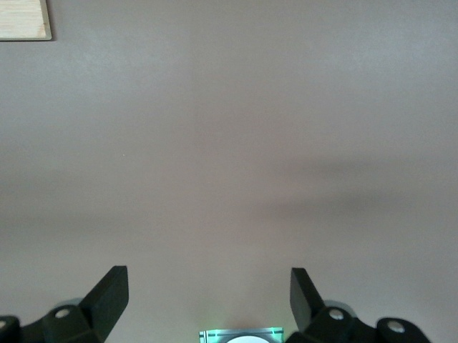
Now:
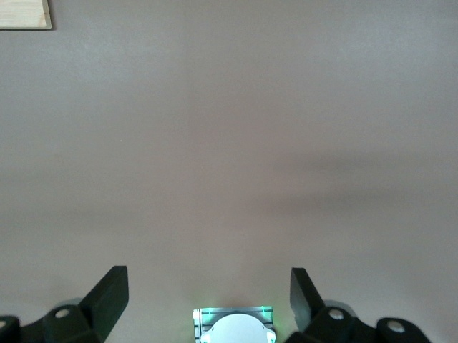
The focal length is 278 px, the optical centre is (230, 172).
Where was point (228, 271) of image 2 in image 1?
[236, 291]
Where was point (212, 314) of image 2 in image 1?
[219, 336]
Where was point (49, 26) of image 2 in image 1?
[49, 37]
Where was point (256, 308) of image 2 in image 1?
[265, 329]
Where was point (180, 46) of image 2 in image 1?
[186, 56]
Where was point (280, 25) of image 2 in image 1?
[291, 33]
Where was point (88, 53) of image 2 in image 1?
[89, 64]
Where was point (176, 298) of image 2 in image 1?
[181, 320]
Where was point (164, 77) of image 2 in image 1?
[169, 88]
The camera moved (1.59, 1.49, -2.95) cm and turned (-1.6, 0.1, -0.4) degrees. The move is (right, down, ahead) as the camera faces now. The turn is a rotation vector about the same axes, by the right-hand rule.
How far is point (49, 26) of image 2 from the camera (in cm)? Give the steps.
Match in image 1: (49, 37)
Lens distortion: small
With the camera's turn undone = (49, 37) rotated by (1.6, -0.1, 0.4) degrees = (47, 26)
Shift in x = 47 − 49 = -2 px, too small to triangulate
Depth by eye ≈ 49.0 cm
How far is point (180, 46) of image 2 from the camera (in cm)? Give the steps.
Match in image 1: (186, 56)
Lens distortion: small
With the camera's turn undone = (186, 56) rotated by (1.6, -0.1, 0.4) degrees = (186, 46)
Shift in x = 186 − 180 = 6 px, too small to triangulate
Depth by eye ≈ 51.0 cm
